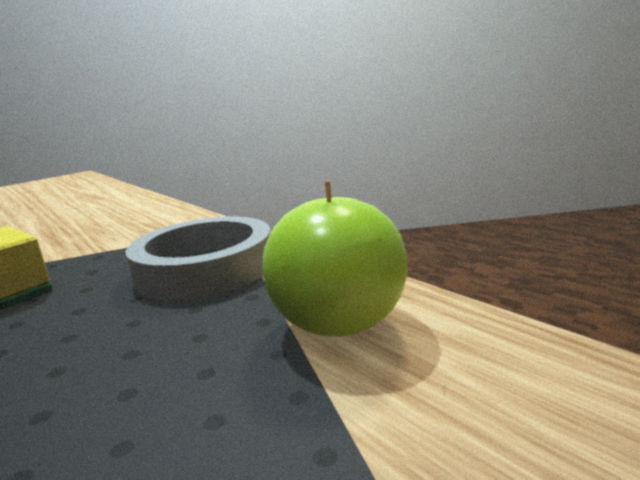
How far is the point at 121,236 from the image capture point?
43.6cm

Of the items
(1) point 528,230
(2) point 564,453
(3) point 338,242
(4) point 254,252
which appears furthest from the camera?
(1) point 528,230

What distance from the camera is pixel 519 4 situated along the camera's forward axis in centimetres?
251.0

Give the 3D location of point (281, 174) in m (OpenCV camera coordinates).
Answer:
(-0.226, -0.385, 2.730)

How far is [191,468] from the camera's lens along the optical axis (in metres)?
0.162

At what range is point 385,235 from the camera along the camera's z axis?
0.695 ft

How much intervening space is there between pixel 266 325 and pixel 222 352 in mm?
30

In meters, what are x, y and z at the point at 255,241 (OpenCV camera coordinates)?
(-0.043, 0.001, 0.312)

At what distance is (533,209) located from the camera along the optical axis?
2.904 m

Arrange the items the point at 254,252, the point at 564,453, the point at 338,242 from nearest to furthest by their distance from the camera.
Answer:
the point at 564,453 → the point at 338,242 → the point at 254,252

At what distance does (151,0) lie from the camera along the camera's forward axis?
7.843ft

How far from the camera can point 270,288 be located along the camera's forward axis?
22.0 cm

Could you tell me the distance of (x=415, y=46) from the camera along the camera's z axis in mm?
2546

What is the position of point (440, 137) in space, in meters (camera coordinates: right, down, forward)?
(0.706, -0.600, 2.719)

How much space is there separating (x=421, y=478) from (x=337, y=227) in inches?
4.04

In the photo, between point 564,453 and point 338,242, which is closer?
point 564,453

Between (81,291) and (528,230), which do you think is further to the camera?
(528,230)

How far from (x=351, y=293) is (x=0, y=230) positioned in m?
0.280

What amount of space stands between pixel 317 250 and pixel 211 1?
8.514 ft

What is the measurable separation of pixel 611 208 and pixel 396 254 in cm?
324.1

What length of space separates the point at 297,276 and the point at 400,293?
5.2 cm

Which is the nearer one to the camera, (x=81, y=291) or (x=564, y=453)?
(x=564, y=453)

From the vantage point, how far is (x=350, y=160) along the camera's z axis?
8.953 ft
